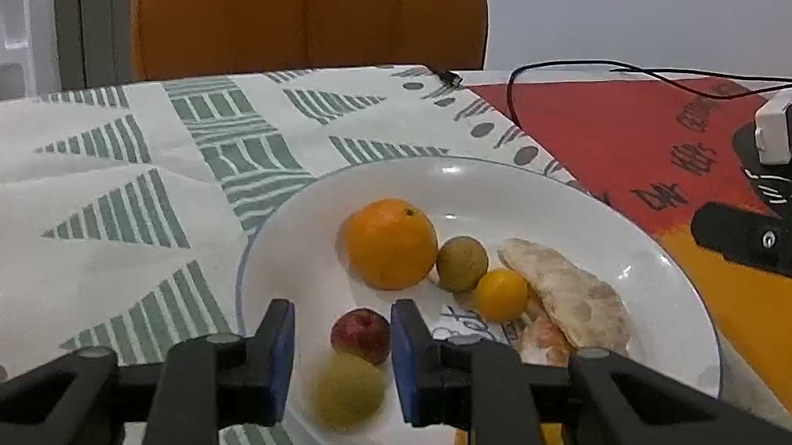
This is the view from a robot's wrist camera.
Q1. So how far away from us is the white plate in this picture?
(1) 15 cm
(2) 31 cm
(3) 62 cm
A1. (2) 31 cm

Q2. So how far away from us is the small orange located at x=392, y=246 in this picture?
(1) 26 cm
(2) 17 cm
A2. (1) 26 cm

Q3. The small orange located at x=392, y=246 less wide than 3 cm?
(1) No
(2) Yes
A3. (1) No

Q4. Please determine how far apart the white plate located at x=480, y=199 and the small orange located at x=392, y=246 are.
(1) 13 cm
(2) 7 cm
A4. (2) 7 cm

